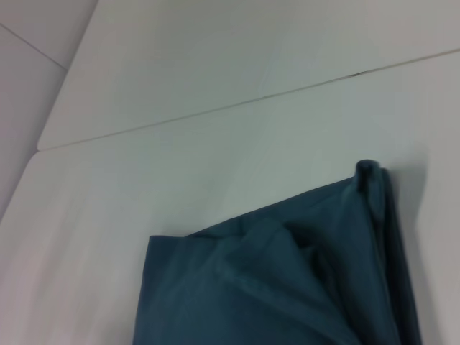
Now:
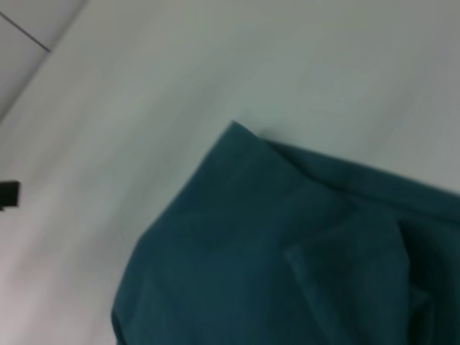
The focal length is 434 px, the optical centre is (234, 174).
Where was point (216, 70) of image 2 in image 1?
[115, 212]
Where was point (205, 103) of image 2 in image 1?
[110, 239]
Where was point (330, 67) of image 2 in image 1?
[182, 189]
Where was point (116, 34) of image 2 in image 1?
[43, 206]
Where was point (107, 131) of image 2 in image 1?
[45, 285]
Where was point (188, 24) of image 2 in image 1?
[93, 184]
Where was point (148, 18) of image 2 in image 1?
[65, 187]
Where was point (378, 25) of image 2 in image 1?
[205, 153]
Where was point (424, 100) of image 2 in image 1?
[235, 195]
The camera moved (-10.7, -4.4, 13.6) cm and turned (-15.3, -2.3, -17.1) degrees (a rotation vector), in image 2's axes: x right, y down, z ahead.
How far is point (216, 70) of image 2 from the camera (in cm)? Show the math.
Match in image 1: (115, 212)
Lens distortion: small
With the camera's turn undone = (115, 212) rotated by (15.3, 2.3, 17.1) degrees = (142, 62)
Parallax in x = 142 − 216 = -74 px
Pixels from centre = 142 − 234 = -92 px
Depth = (focal length × move right − pixels from centre × move ahead) / parallax = (434 × (-10.7) − (-92) × 13.6) / (-74) = (-4643.8 − (-1251.2)) / (-74) = -3392.6 / (-74) = 45.8 cm
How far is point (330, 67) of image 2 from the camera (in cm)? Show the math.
Match in image 1: (182, 189)
Lens distortion: small
With the camera's turn undone = (182, 189) rotated by (15.3, 2.3, 17.1) degrees = (214, 59)
Parallax in x = 214 − 330 = -116 px
Pixels from centre = 214 − 234 = -20 px
Depth = (focal length × move right − pixels from centre × move ahead) / parallax = (434 × (-10.7) − (-20) × 13.6) / (-116) = (-4643.8 − (-272)) / (-116) = -4371.8 / (-116) = 37.7 cm
